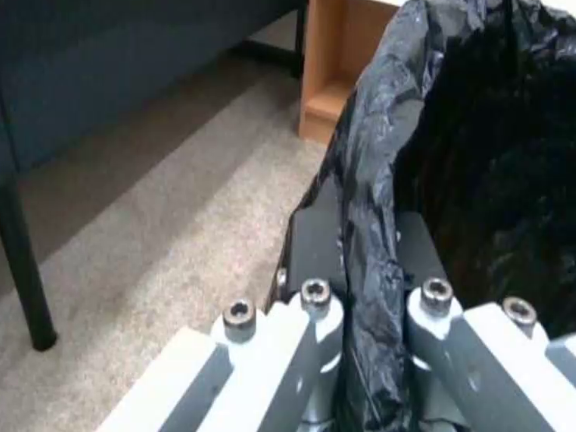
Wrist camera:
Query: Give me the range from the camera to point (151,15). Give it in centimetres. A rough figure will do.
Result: Estimated at 52 cm.
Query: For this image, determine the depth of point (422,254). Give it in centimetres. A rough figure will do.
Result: 11 cm from the camera.
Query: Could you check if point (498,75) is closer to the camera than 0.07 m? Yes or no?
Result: No.
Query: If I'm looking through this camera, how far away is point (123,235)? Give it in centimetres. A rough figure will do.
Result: Roughly 66 cm.
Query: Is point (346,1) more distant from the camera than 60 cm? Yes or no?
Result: Yes.
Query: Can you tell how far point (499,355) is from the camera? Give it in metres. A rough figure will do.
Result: That's 0.07 m.
